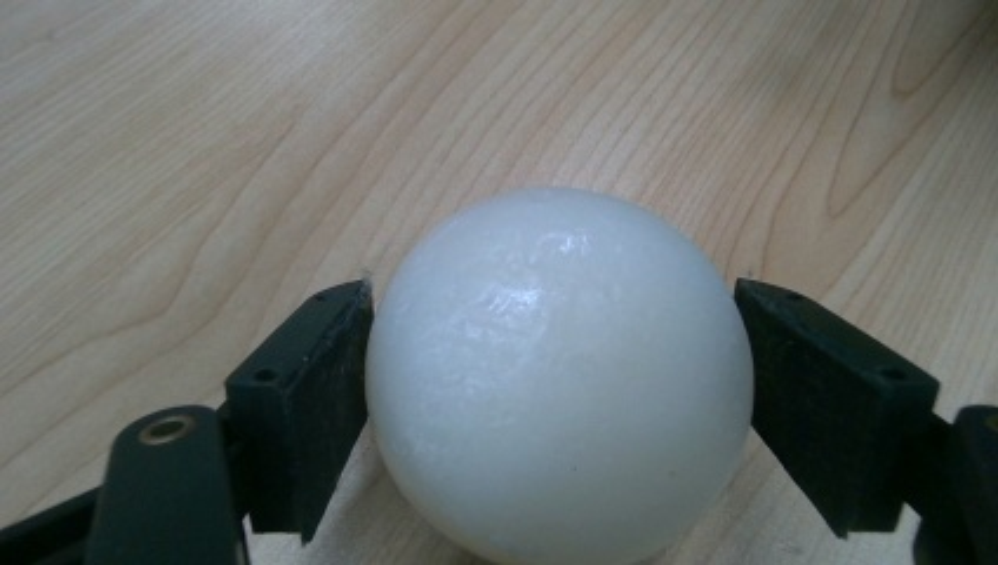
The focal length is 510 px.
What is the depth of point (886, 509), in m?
0.067
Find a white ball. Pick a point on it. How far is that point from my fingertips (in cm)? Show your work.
Where the fingertips would meet: pixel (545, 312), depth ≈ 11.2 cm
White ball: pixel (559, 356), depth ≈ 6.9 cm
Forward = object depth − fingertip depth = 6.9 − 11.2 = -4.3 cm
Right of the fingertips ≈ -0.2 cm
Down from the fingertips ≈ 0.3 cm
Straight-line distance = √(forward² + right² + down²) = √((-4.3)² + (-0.2)² + 0.3²) = 4.3 cm
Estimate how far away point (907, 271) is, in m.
0.123
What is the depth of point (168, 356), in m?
0.113
